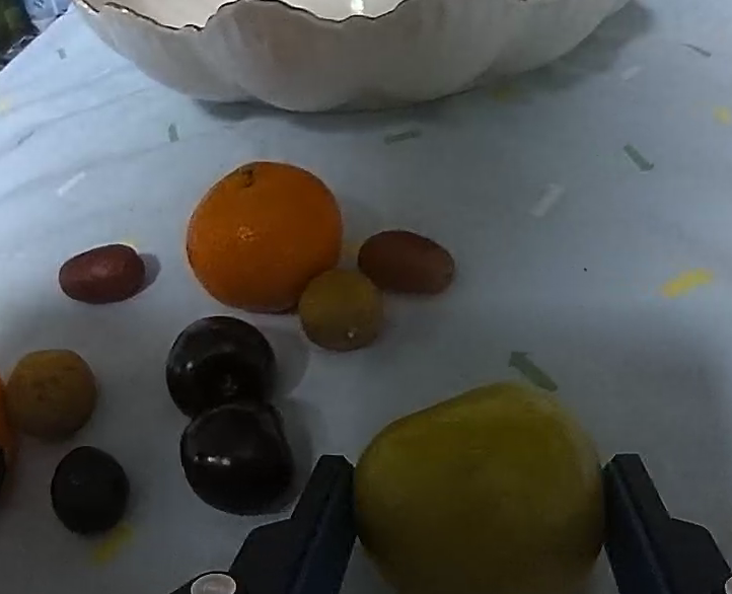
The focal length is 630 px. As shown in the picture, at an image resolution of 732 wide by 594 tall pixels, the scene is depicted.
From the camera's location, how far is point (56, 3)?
384 millimetres

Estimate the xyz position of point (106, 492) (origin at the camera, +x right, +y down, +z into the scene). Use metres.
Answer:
(-0.066, 0.047, 0.142)

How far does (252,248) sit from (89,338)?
68 millimetres

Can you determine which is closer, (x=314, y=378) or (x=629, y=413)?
(x=629, y=413)

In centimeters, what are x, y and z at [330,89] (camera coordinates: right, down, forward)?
(-1.4, -7.3, 21.3)

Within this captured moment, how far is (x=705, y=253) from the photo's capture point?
0.174 meters

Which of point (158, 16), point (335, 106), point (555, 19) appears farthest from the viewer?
point (158, 16)

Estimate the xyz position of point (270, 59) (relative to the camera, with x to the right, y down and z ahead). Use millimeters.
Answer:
(-34, -77, 195)

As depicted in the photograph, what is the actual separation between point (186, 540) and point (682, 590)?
0.112 metres

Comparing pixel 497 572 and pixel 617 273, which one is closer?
pixel 497 572

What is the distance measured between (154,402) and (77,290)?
0.055 metres

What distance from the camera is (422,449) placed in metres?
0.105

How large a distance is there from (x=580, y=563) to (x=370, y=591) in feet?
0.163

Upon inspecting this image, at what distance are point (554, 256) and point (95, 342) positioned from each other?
145mm

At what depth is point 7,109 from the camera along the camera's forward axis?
30.7cm

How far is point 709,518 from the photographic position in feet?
0.397

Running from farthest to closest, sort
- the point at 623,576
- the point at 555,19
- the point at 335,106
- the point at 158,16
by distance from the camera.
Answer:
the point at 158,16, the point at 335,106, the point at 555,19, the point at 623,576

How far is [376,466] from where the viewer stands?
10.9 centimetres

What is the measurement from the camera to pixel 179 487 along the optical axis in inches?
5.84

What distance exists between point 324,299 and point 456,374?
0.129 feet

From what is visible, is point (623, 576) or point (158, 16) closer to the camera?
point (623, 576)

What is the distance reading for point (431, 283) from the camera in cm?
17.3

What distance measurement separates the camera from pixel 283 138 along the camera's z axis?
24.3cm
